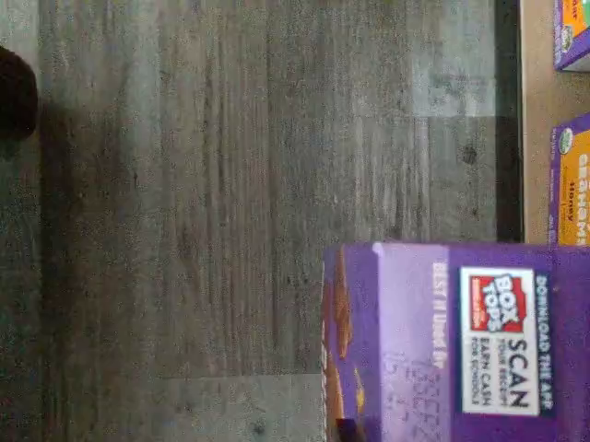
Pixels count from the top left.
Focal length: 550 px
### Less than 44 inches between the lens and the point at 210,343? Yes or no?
yes

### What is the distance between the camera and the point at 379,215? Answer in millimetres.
about 543 millimetres

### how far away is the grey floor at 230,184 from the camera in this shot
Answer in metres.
about 0.534 metres

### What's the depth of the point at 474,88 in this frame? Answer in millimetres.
about 553 millimetres

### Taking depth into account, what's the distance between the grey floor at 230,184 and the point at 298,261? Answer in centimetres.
about 9.8 centimetres

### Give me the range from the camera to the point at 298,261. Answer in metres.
about 0.537 metres

